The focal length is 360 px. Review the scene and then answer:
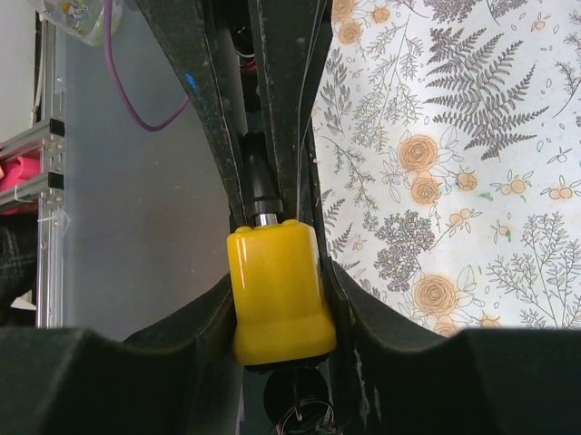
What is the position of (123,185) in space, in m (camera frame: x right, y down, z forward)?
(-0.279, -0.060, 0.590)

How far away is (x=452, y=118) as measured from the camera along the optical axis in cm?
36.1

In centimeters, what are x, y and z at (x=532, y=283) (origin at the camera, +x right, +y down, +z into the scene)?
(21.6, 5.5, 31.5)

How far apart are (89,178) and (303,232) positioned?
2.161 feet

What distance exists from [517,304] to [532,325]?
2.1 centimetres

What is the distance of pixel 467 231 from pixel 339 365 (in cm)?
29.2

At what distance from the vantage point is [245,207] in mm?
105

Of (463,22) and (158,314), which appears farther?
(158,314)

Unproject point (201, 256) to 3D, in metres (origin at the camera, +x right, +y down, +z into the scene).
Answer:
(-0.123, 0.048, 0.494)

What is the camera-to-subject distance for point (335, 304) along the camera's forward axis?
0.349ft

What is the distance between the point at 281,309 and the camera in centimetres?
9.1

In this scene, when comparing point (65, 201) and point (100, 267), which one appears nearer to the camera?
point (100, 267)

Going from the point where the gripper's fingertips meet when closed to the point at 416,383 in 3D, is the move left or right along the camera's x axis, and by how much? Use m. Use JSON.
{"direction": "right", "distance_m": 0.019}

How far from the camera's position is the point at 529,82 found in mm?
333

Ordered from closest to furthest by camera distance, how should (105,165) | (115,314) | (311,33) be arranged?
(311,33)
(115,314)
(105,165)

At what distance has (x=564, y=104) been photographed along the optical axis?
319 mm

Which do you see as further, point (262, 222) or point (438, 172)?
point (438, 172)

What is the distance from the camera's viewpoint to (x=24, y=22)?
91.8 centimetres

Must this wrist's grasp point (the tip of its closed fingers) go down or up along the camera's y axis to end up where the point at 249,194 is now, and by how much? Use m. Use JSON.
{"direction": "up", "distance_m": 0.027}

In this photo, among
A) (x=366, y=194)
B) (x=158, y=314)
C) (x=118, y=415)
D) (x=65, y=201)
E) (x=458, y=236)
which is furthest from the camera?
(x=65, y=201)

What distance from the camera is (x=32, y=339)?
0.113 ft

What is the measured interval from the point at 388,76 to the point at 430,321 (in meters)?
0.267

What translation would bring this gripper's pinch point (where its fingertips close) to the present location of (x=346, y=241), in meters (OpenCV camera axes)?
(0.063, 0.003, 0.250)

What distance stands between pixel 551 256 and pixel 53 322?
0.751 m

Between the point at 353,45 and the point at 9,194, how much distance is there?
71.9 centimetres

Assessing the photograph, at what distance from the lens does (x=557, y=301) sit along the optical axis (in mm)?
305

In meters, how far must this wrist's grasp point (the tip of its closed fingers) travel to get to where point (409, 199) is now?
0.259
